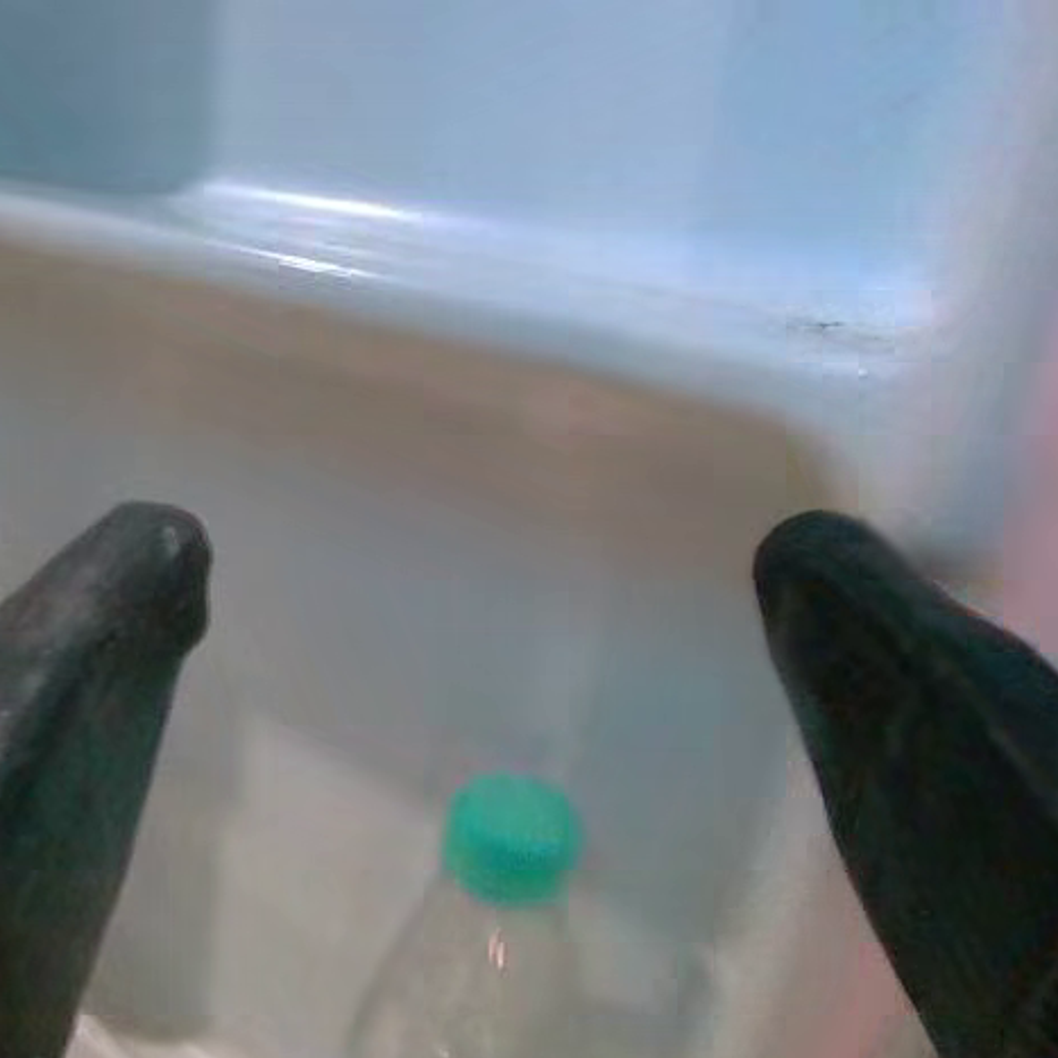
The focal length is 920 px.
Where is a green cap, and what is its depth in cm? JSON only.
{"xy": [510, 839], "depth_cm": 20.8}
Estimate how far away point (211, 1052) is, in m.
0.318
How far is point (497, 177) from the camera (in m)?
0.195
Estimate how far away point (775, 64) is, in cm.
15.9
